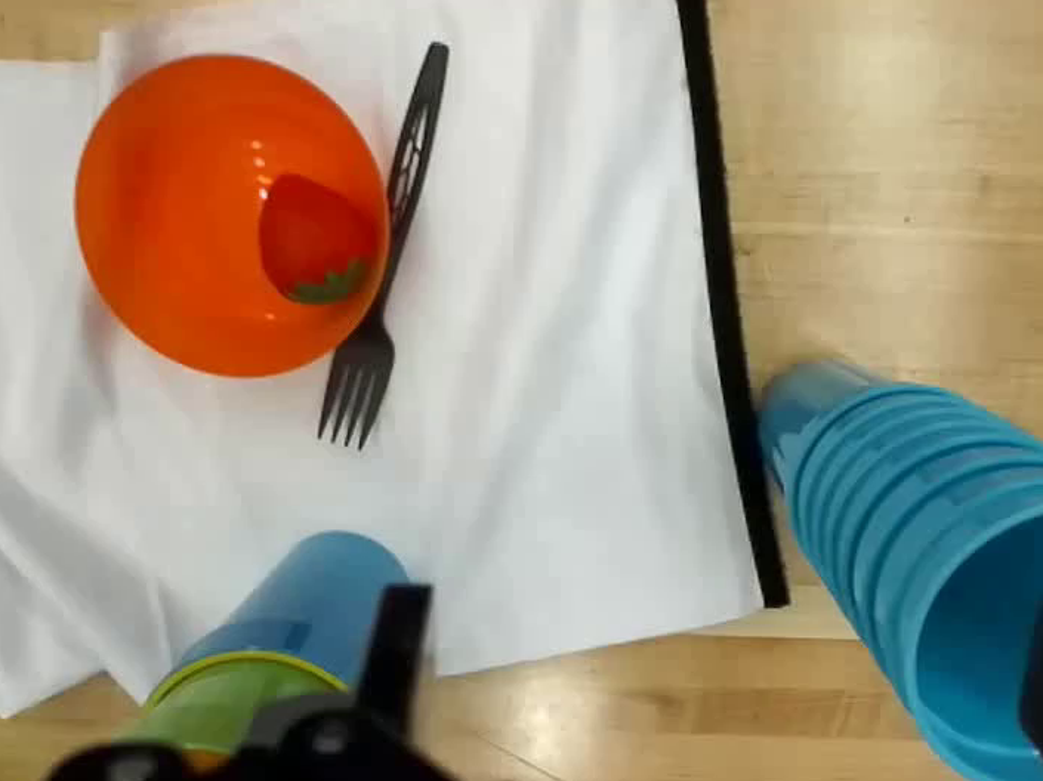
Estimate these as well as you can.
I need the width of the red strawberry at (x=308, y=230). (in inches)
1.8 inches.

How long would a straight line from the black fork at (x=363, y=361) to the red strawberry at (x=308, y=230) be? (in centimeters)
6.8 centimeters.

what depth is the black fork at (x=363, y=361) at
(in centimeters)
46.5 centimeters.

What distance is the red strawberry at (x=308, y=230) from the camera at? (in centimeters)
41.4 centimeters.

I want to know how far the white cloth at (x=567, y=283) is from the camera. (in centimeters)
45.4 centimeters.

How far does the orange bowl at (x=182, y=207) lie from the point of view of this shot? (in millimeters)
440 millimeters.

